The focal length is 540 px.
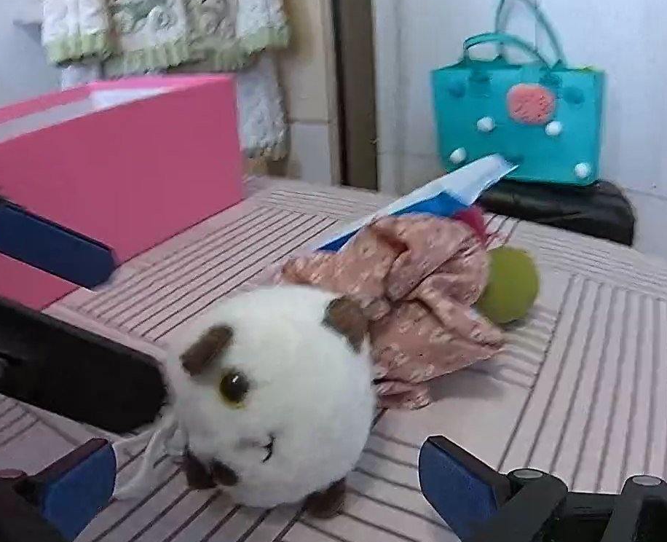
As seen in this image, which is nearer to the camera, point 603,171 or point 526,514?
point 526,514

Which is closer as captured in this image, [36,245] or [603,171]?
[36,245]

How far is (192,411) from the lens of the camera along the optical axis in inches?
5.92

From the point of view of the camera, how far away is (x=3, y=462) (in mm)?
185

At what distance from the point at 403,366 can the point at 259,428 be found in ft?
0.279

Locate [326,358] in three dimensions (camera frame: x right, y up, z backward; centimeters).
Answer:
(-0.2, -2.4, -15.0)

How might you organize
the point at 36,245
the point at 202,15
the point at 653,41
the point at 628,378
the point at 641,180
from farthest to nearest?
the point at 202,15
the point at 641,180
the point at 653,41
the point at 628,378
the point at 36,245

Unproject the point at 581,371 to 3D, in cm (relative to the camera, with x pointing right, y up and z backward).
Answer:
(12.4, -4.6, -24.6)

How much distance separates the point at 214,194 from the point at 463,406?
0.284 m

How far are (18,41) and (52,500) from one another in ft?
5.462

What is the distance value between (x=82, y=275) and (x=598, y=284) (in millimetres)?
302

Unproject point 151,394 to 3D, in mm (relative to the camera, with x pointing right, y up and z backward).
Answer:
(-38, -26, -108)

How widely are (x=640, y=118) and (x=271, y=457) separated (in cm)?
105.3

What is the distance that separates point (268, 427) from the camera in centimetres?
14.5

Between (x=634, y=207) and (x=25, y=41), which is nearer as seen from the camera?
(x=634, y=207)

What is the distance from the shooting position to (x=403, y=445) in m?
0.205

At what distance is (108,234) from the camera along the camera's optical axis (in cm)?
34.2

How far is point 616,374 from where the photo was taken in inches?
9.58

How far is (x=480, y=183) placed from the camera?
0.887 feet

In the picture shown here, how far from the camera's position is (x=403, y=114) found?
1.141 metres

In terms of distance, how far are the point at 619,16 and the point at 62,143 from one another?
997 millimetres

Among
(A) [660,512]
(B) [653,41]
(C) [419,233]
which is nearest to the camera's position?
(A) [660,512]

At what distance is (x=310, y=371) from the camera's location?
0.484 ft
